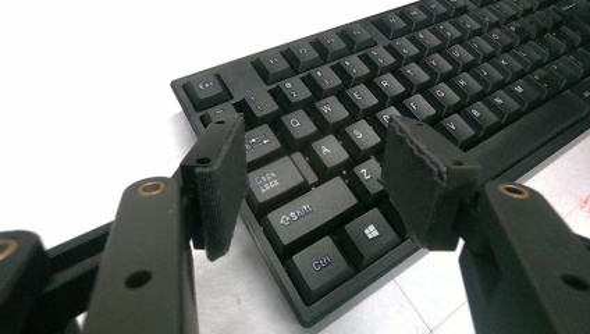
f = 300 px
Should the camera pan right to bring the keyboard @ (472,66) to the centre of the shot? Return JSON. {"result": "yes"}
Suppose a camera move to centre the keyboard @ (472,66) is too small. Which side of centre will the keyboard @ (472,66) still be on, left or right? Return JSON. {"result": "right"}
